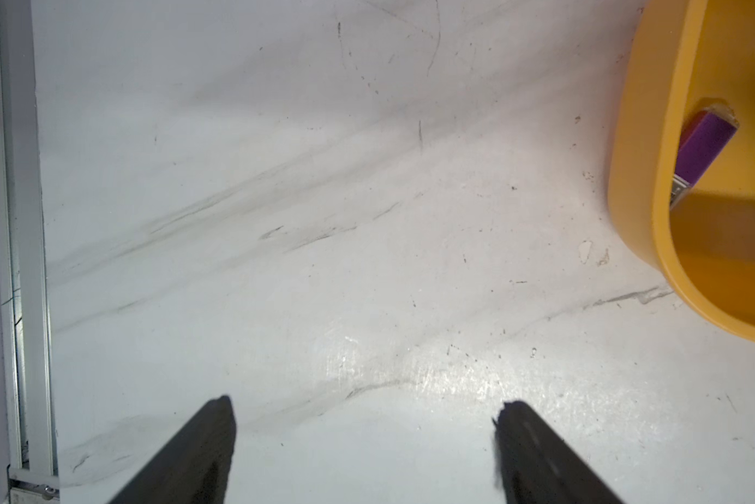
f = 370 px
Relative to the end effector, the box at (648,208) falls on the right.
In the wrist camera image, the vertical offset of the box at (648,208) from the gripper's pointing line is three centimetres up.
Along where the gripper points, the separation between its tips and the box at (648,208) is six centimetres.
